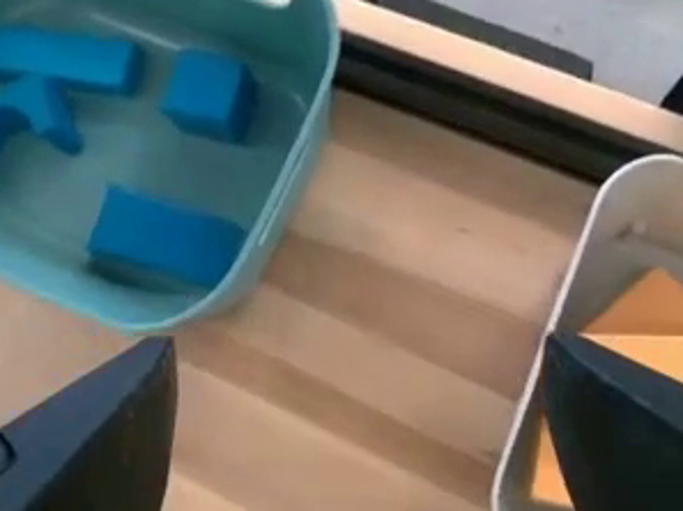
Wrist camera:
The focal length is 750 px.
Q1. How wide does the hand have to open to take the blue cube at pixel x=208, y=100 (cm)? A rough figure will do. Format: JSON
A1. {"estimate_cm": 4}

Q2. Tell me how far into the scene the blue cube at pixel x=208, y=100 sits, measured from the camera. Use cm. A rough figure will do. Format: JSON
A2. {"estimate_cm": 32}

